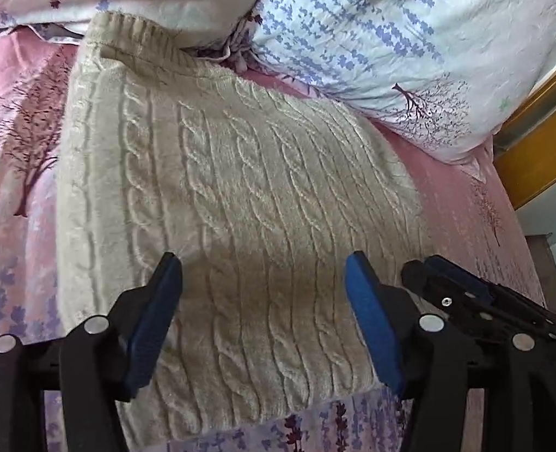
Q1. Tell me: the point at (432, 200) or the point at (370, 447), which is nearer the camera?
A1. The point at (370, 447).

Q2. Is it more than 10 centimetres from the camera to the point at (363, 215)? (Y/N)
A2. Y.

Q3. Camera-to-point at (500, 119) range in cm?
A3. 35.2 centimetres.

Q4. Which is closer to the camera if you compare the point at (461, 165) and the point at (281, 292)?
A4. The point at (281, 292).

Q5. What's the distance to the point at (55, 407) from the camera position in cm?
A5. 11.4 centimetres.

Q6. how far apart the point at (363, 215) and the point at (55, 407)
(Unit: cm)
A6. 20.4 centimetres.

